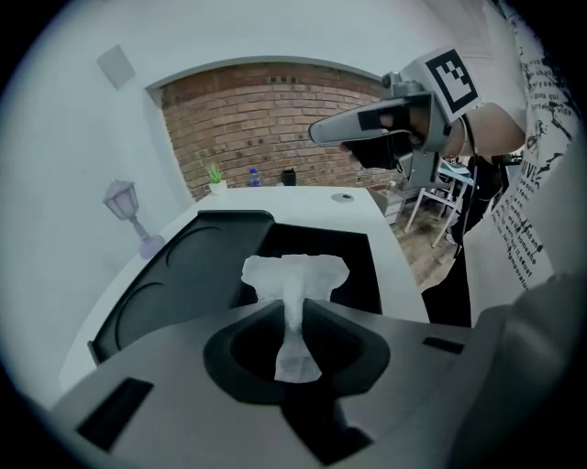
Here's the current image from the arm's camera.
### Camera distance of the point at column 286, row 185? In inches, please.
The estimated depth of the point at column 286, row 185 from the camera is 44.2 inches.

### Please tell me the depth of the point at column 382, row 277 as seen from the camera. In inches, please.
Seen from the camera, the point at column 382, row 277 lies at a depth of 7.9 inches.

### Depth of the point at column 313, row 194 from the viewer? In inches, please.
Seen from the camera, the point at column 313, row 194 lies at a depth of 18.3 inches.

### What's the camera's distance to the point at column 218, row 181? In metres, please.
The point at column 218, row 181 is at a depth of 0.514 metres.

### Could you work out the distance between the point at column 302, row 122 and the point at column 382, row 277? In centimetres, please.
Measured in 3D, the distance from the point at column 302, row 122 to the point at column 382, row 277 is 122.6 centimetres.

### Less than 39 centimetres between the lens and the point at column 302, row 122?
No

